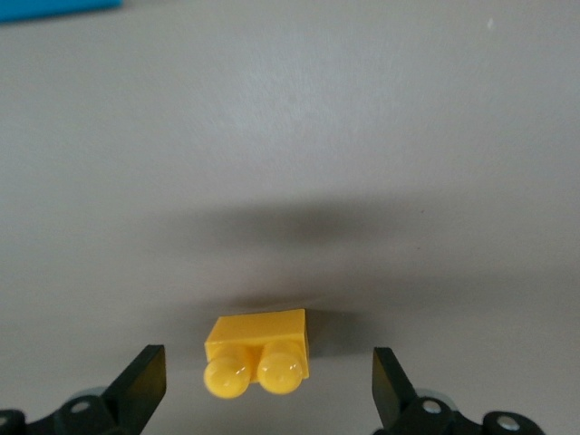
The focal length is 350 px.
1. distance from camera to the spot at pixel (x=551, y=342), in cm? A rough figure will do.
approx. 25 cm
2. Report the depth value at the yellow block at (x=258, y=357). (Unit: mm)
approx. 221 mm
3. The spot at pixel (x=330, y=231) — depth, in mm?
approx. 236 mm
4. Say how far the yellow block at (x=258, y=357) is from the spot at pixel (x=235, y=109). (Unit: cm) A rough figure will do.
approx. 16 cm
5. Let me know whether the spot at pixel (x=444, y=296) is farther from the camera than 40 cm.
no
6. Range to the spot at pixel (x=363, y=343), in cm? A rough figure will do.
approx. 25 cm
